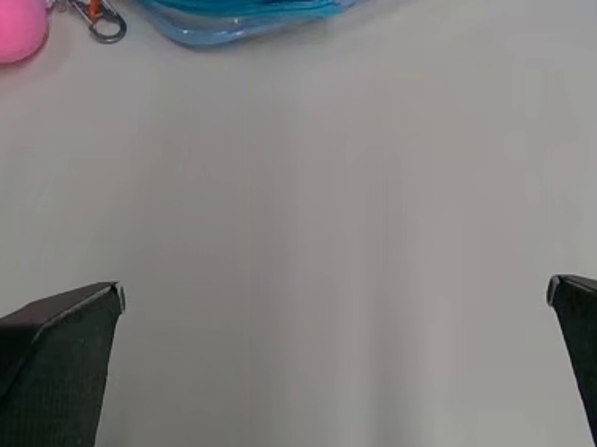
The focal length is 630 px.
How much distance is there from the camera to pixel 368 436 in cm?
19.6

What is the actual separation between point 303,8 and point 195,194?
0.09 meters

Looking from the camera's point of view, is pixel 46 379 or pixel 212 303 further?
pixel 212 303

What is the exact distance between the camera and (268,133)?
254 millimetres

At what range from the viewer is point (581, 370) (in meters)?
0.09

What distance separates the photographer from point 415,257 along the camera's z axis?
8.96 inches

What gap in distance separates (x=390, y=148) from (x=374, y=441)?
0.373ft

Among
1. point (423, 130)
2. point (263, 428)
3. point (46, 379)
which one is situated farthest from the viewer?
point (423, 130)

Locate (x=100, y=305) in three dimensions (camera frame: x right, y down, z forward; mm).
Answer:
(-29, 12, 94)

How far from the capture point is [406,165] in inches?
9.71

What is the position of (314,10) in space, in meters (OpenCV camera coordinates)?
(0.006, -0.085, 0.255)

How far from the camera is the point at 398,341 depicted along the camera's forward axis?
21.2 centimetres

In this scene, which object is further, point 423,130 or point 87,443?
point 423,130

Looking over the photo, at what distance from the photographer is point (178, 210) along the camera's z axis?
0.24 m

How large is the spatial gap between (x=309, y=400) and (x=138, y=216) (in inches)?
3.71

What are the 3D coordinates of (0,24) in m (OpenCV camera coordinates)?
(-0.111, -0.074, 0.238)

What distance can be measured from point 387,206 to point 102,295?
0.517ft

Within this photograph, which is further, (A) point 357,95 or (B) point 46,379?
(A) point 357,95

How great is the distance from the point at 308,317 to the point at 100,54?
0.15m

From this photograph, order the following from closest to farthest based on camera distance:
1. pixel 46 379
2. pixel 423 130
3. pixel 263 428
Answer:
pixel 46 379 < pixel 263 428 < pixel 423 130

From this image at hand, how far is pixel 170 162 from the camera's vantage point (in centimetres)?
24.8

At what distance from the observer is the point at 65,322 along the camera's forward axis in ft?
0.27

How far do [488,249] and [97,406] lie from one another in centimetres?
16.9
